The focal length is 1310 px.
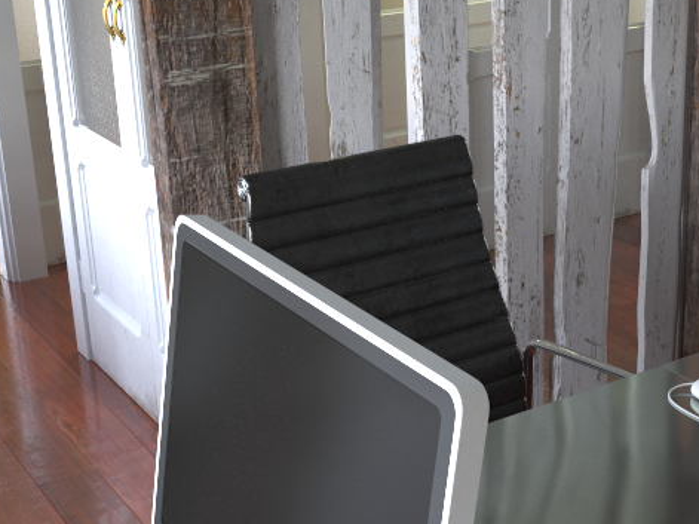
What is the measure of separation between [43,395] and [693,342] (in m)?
1.81

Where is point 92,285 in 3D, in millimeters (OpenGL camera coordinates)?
(-727, -67, -3816)

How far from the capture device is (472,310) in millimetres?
2250

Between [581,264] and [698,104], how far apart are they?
46cm

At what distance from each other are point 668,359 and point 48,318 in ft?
6.87

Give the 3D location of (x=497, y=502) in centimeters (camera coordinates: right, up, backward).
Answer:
(19, -30, -165)

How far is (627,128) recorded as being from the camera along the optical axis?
16.0 ft

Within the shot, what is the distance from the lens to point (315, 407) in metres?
1.03

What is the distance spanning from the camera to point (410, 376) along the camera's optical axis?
91cm

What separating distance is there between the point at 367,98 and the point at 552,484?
40.5 inches

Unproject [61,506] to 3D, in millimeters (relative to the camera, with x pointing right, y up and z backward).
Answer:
(-674, -576, -3174)

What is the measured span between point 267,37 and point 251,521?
4.47ft

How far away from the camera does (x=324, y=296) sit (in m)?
1.04

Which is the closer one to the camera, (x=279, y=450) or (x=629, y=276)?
(x=279, y=450)

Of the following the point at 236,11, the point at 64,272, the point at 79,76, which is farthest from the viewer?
the point at 64,272

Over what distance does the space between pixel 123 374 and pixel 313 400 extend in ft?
9.04

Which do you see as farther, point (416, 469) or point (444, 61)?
point (444, 61)

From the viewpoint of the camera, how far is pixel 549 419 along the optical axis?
73.2 inches

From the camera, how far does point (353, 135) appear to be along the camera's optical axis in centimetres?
250

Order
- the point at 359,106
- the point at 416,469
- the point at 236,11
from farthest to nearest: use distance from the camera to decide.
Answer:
the point at 359,106 > the point at 236,11 > the point at 416,469

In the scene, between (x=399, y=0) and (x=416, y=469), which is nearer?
(x=416, y=469)

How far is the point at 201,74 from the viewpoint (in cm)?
227

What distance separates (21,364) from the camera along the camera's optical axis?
397 cm
